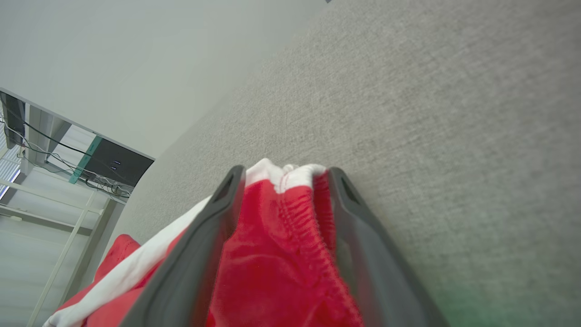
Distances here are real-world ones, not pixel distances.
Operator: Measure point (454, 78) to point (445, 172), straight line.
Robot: 45 millimeters.
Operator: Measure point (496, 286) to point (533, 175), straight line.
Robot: 35 millimeters.
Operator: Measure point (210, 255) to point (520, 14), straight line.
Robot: 154 millimeters.
